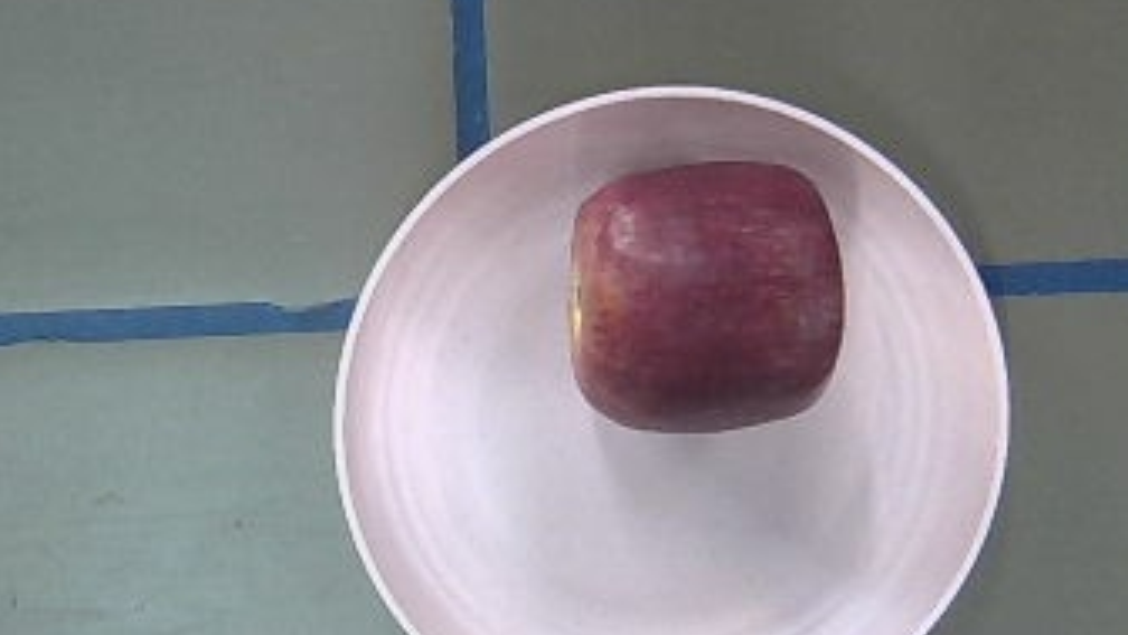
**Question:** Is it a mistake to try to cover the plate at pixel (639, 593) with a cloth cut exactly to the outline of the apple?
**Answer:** yes

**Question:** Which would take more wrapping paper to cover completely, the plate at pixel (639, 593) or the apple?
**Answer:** the plate

